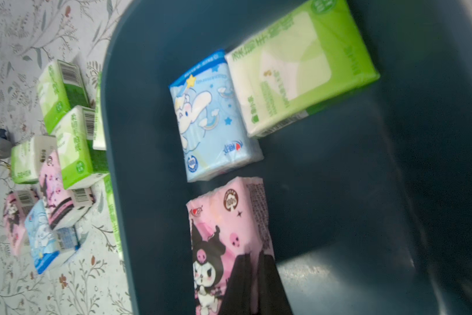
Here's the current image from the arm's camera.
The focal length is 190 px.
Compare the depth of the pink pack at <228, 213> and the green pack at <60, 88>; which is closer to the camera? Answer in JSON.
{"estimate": "pink pack"}
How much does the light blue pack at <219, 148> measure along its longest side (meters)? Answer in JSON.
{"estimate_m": 0.07}
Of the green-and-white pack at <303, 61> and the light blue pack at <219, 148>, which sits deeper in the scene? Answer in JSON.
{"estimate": "light blue pack"}
